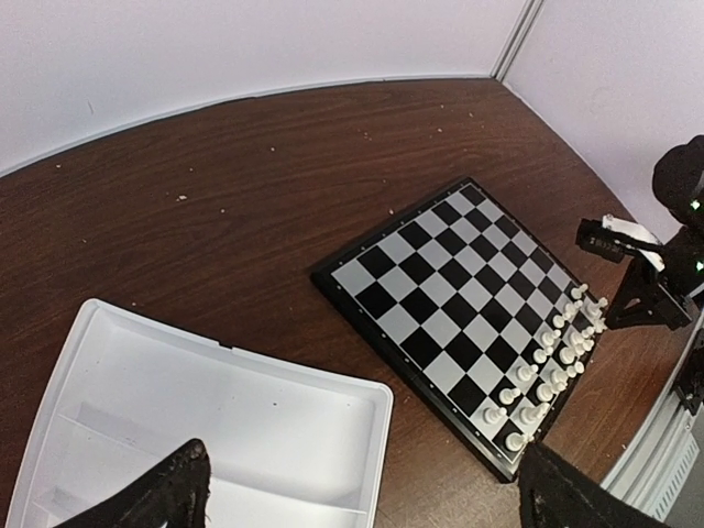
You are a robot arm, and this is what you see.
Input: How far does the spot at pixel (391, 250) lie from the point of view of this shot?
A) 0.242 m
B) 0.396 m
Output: B
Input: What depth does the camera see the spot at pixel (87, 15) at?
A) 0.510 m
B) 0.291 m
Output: B
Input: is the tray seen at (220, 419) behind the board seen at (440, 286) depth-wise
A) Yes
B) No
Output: B
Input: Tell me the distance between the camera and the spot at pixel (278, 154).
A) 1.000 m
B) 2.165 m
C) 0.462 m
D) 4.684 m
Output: C
